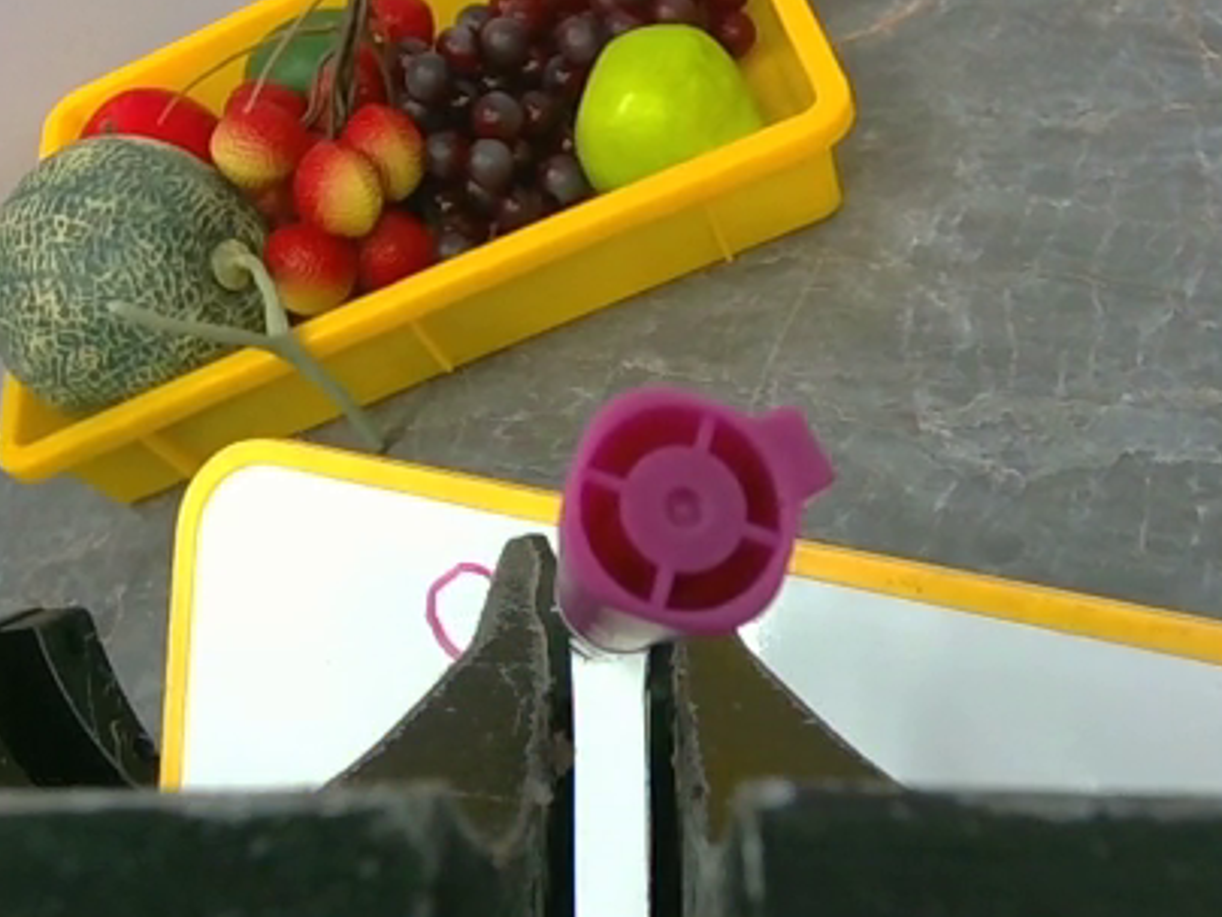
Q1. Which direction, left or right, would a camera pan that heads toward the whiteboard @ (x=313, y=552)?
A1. left

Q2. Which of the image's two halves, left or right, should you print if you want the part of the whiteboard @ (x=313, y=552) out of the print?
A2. right

